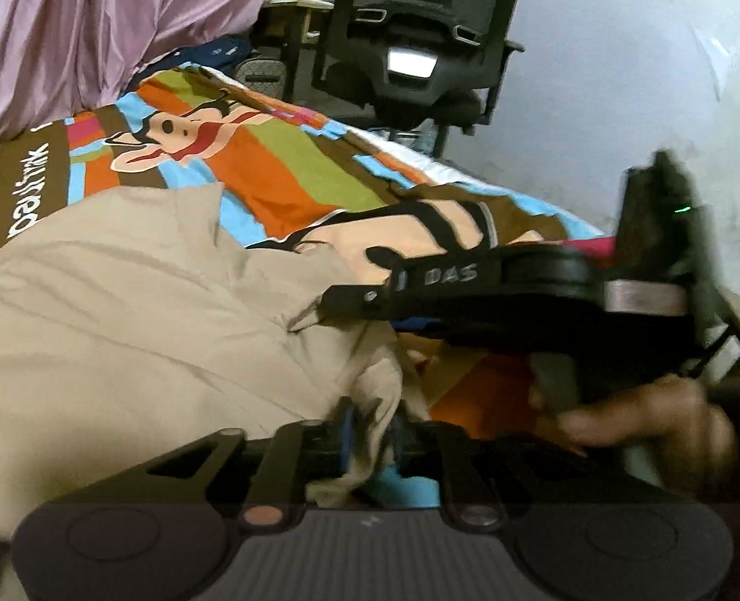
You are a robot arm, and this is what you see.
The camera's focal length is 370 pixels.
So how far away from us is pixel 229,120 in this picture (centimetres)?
The z-distance from the camera to pixel 229,120 is 57.2 cm.
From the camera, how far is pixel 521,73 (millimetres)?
Looking through the camera, pixel 521,73 is about 1510 mm away.
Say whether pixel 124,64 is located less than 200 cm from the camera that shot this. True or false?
True
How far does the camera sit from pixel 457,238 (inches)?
Pixel 457,238 sits 13.2 in from the camera.
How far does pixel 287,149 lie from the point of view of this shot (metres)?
The depth of pixel 287,149 is 0.473 m.
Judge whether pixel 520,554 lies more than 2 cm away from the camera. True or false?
True
